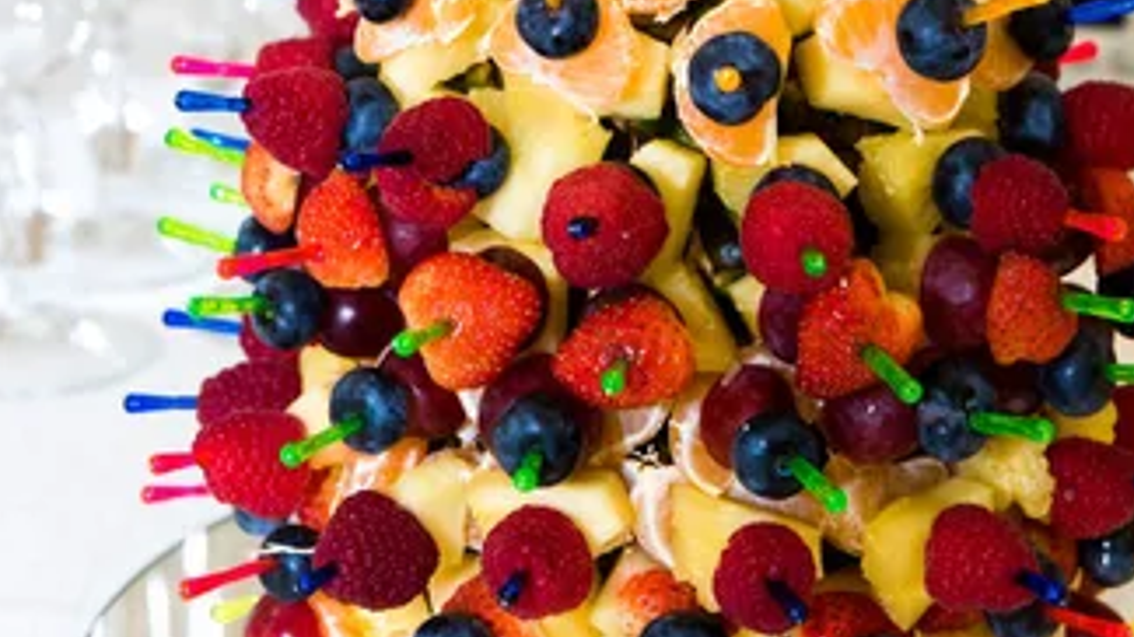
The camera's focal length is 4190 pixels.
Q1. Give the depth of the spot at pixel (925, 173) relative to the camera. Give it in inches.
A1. 30.1 inches

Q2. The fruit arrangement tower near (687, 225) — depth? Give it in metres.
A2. 0.765 metres

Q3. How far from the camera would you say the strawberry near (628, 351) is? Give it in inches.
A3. 29.0 inches

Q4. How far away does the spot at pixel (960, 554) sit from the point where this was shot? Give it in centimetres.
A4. 73.8 centimetres

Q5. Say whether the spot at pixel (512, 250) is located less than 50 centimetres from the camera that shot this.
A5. no

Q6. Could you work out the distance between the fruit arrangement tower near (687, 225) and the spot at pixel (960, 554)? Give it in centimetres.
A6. 7.8 centimetres

